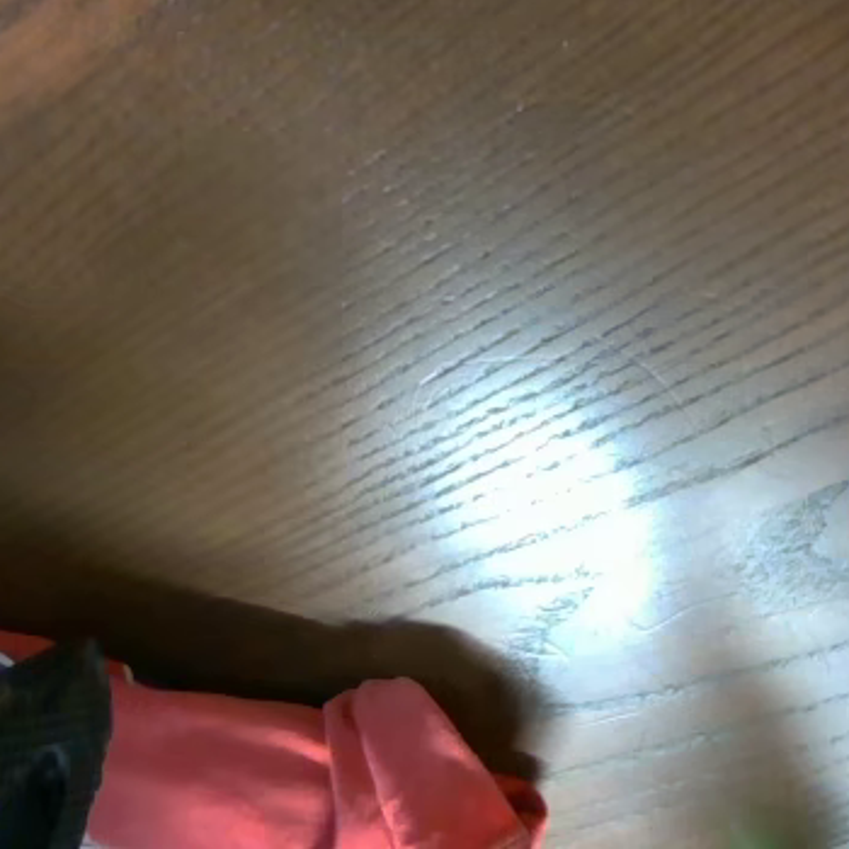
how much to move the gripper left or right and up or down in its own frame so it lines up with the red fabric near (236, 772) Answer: left by 2.9 in / down by 4.6 in
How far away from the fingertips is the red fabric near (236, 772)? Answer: 6.5 in
